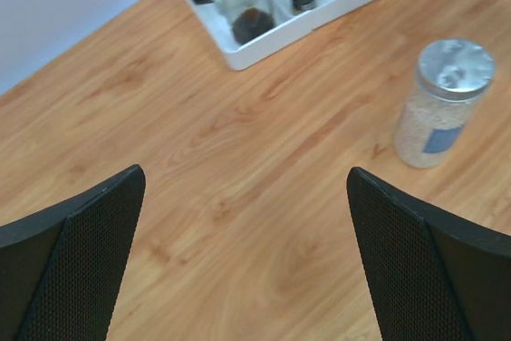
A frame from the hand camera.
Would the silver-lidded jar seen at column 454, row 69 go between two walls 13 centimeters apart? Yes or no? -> Yes
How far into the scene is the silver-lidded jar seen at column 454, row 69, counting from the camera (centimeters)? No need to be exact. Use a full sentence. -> From the viewpoint of this photo, the silver-lidded jar seen at column 454, row 69 is 29 centimeters away.
